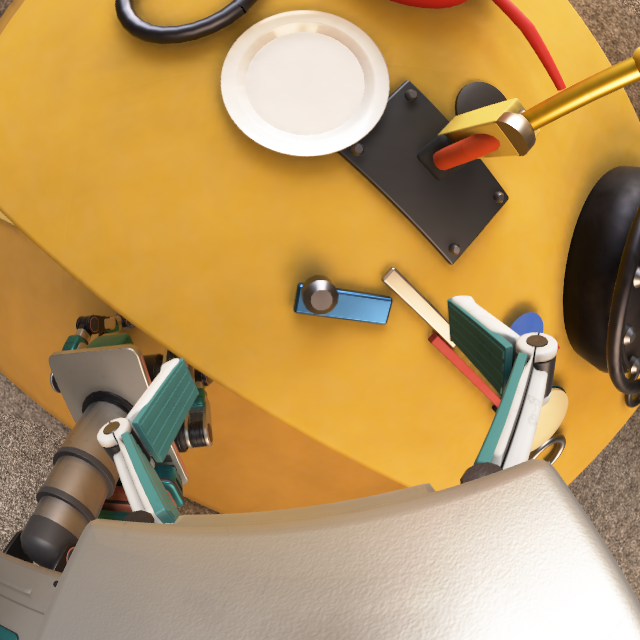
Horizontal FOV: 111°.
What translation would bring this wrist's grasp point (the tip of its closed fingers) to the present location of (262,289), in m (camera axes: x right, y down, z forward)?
(-0.072, -0.055, 0.249)

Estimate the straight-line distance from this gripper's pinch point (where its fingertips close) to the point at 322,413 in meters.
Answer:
0.36

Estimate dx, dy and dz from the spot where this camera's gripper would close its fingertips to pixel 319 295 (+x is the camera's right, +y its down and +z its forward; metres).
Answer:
(0.002, -0.044, 0.209)

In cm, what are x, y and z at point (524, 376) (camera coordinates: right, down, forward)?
(6.6, 1.8, 9.1)

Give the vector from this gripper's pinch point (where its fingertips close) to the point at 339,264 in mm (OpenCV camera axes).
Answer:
(27, -87, 249)

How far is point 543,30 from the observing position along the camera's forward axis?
300 millimetres

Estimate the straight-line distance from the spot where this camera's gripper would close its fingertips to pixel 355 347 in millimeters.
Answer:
303

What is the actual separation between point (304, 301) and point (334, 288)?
39 mm

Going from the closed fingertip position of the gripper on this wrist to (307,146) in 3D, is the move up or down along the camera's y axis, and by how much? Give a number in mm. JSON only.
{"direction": "up", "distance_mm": 215}

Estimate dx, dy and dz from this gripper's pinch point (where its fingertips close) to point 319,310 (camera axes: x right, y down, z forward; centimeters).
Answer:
(0.2, -2.7, 21.6)

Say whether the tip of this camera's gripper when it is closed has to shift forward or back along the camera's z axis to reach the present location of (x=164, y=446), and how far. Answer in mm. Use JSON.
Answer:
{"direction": "back", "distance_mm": 41}

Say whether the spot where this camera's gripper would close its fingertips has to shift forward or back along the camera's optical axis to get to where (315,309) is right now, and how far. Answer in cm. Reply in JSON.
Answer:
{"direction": "forward", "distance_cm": 21.6}

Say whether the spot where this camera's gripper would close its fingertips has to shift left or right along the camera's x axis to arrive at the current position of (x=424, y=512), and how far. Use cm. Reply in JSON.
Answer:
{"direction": "right", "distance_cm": 1.8}

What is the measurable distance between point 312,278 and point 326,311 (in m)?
0.04

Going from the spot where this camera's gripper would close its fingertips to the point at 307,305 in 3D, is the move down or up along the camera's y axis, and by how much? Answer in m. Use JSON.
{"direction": "up", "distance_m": 0.033}

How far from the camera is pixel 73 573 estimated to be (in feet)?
0.12

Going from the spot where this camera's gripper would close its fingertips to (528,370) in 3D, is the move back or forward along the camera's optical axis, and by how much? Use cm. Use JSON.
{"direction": "back", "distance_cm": 7.9}

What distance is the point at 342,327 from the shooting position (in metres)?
0.46

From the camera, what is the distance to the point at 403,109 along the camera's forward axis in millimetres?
341
